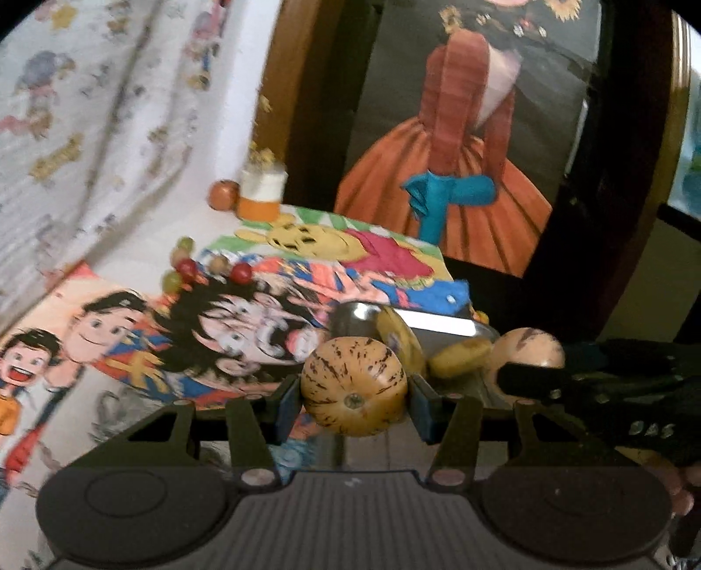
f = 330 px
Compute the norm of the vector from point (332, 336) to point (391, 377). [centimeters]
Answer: About 18.8cm.
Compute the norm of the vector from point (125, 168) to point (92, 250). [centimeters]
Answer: About 11.0cm.
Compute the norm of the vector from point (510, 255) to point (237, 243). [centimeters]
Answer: About 75.3cm.
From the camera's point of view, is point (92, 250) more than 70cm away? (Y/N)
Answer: N.
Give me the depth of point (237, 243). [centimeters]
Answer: About 46.6cm.
